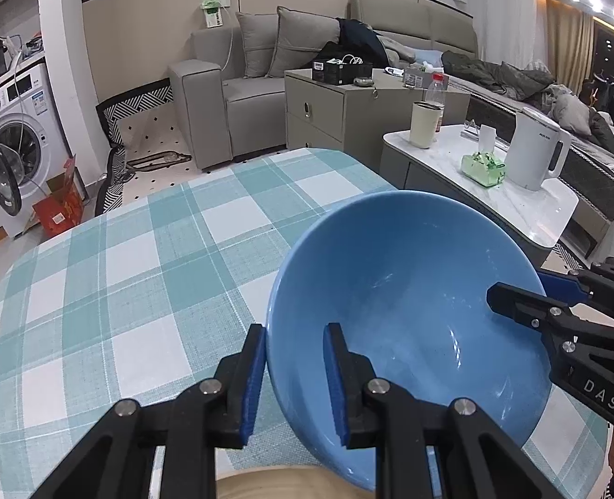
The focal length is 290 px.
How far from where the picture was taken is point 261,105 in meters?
1.23

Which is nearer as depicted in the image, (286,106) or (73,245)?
(73,245)

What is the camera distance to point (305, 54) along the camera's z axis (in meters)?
1.37

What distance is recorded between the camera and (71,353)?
0.21 m

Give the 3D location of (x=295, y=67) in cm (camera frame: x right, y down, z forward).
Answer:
(-6.0, -107.0, 143.0)

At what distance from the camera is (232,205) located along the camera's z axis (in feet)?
1.30

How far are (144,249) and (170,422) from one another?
327mm

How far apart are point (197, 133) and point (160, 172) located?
0.37 meters

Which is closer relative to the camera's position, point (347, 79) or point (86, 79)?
point (347, 79)

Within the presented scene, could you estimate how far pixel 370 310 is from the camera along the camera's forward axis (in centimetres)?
18.6

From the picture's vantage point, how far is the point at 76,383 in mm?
192

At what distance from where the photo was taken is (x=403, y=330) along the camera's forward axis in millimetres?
186

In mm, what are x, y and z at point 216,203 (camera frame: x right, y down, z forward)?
(-132, -68, 399)

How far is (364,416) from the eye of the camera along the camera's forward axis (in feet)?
0.23

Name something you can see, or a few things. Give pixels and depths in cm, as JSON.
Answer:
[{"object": "checked table", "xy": [122, 274], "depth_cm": 29.8}]

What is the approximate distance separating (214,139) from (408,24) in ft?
6.76

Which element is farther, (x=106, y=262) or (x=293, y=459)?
(x=106, y=262)

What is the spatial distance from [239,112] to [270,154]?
32.0 cm
